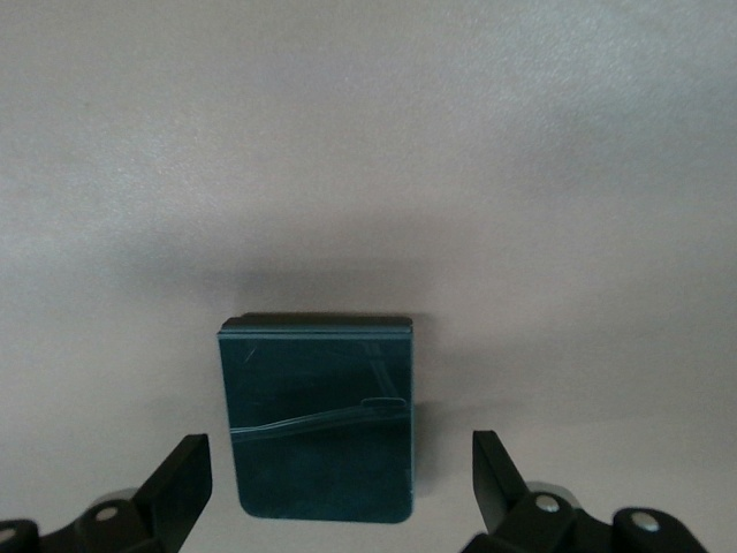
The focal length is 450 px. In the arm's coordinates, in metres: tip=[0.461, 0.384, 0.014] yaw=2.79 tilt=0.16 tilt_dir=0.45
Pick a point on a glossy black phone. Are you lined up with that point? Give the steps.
Glossy black phone: at (317, 415)
Going straight down, the gripper lands at: (342, 440)
Offset right in the image: about -0.007 m
Offset up in the image: about 0.013 m
Image right, in the arm's axes = (cos(yaw), sin(yaw)) = (cos(2.79), sin(2.79)) = (-0.939, 0.344)
Image up, in the arm's axes = (-sin(yaw), cos(yaw)) = (-0.344, -0.939)
Move = offset right * image right + offset up * image up = -0.007 * (-0.939, 0.344) + 0.013 * (-0.344, -0.939) = (0.002, -0.015) m
New position = tip + move = (0.461, 0.384) + (0.002, -0.015) = (0.463, 0.369) m
Distance to move = sqrt(0.002^2 + (-0.015)^2) = 0.015 m
Lined up (within 0.02 m)? 0.015 < 0.02, so yes
